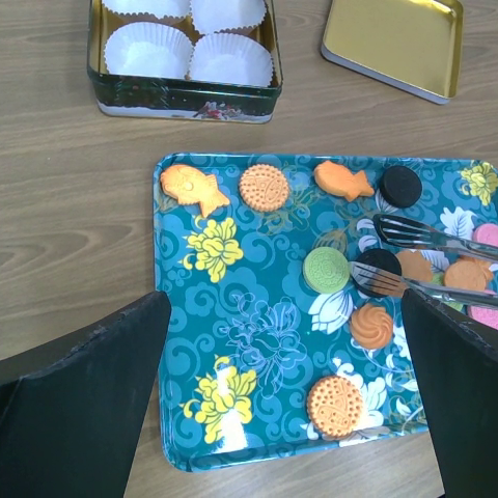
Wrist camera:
The lateral move that lines the hand up with the teal floral tray at [233, 342] is 4 cm left.
The gold tin at [187, 99] lies ahead of the gripper tips, along the gripper axis, by 26 cm.
Measured left/right from the fingertips, the gold tin at [187, 99] sits 9 cm left.
